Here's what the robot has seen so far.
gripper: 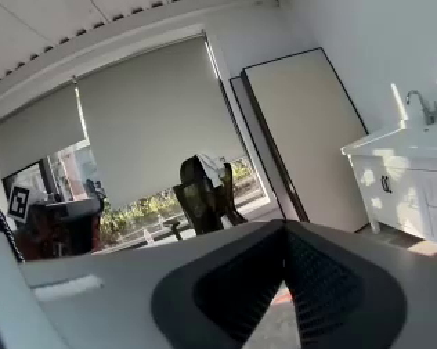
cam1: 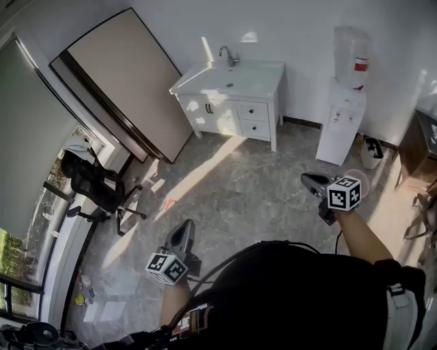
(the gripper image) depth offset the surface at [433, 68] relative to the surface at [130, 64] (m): -1.7
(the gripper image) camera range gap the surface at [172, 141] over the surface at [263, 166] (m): 0.3
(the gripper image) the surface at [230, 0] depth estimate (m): 2.0
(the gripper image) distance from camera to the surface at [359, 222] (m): 1.7
